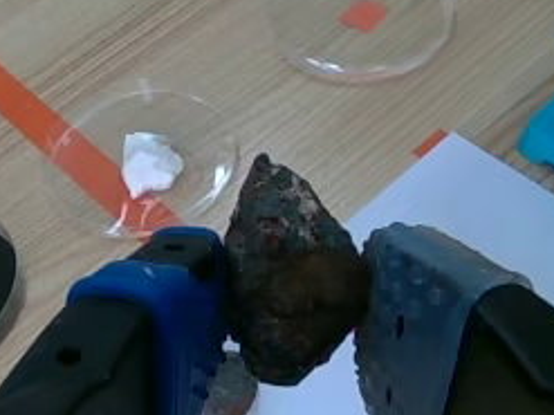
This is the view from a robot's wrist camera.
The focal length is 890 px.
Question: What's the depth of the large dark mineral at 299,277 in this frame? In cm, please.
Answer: 13.0 centimeters

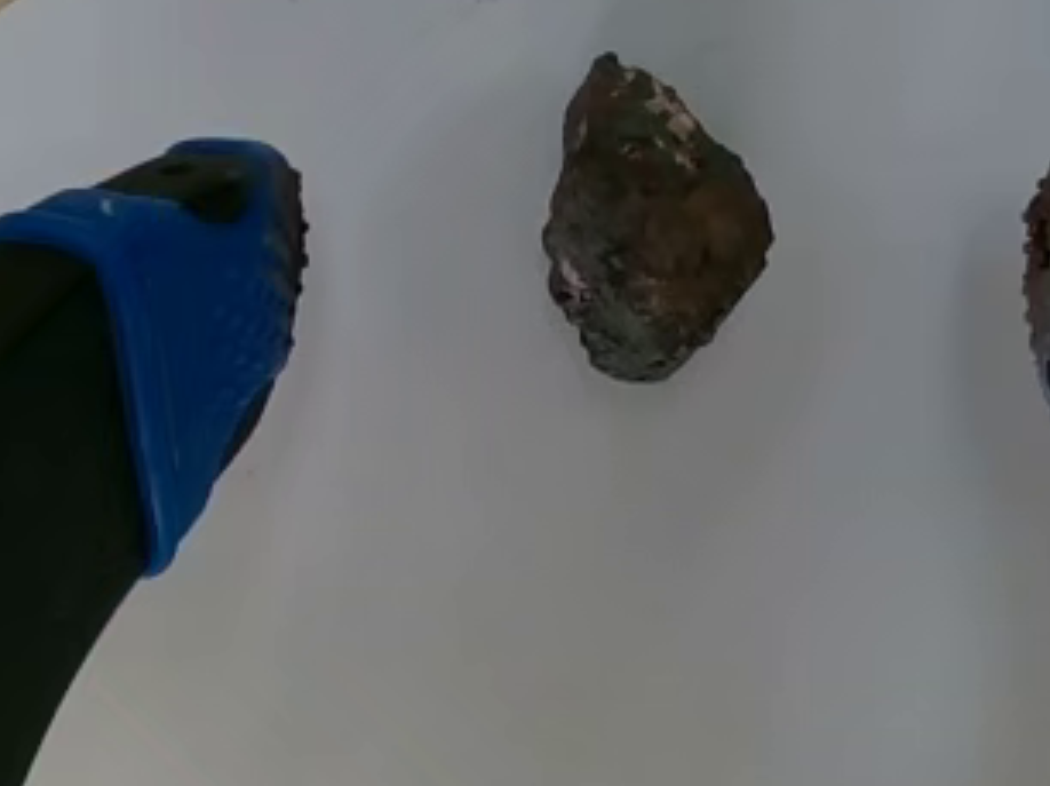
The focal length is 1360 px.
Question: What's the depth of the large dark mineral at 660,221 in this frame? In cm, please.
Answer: 11.1 centimeters

